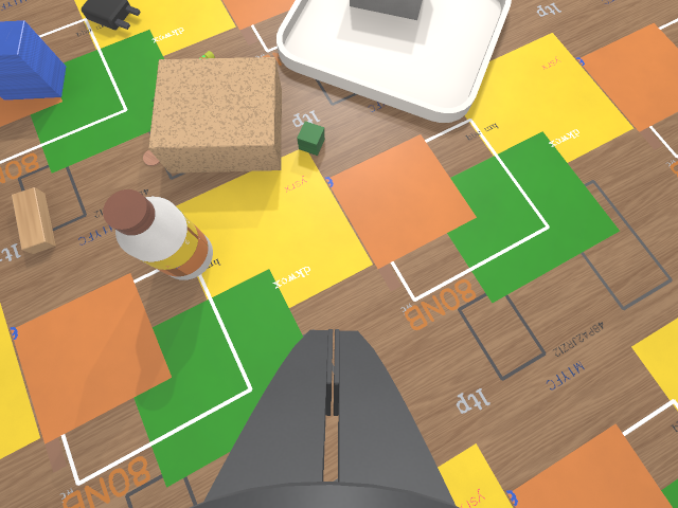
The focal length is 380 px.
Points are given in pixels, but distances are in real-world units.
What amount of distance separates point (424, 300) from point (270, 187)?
19.2 cm

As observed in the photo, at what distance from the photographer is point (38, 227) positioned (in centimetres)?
36.7

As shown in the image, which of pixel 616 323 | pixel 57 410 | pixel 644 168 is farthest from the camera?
pixel 644 168

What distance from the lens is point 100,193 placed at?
0.394 meters

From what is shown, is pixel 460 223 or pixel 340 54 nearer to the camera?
pixel 460 223

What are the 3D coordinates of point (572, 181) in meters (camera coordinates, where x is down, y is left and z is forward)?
(-0.076, -0.245, 0.402)

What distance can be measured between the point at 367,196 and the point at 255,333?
0.575ft

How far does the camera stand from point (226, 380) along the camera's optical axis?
0.344m

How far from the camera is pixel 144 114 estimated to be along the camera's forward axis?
420 millimetres

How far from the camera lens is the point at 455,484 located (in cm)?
32.3

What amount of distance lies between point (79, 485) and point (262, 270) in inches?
9.17

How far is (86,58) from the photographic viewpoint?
439 mm

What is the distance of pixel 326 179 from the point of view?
15.76 inches

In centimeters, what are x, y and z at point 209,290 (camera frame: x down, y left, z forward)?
(3.5, 12.4, 36.7)

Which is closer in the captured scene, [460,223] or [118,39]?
[460,223]

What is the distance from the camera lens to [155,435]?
1.087 feet

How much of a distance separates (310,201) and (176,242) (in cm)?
14.3
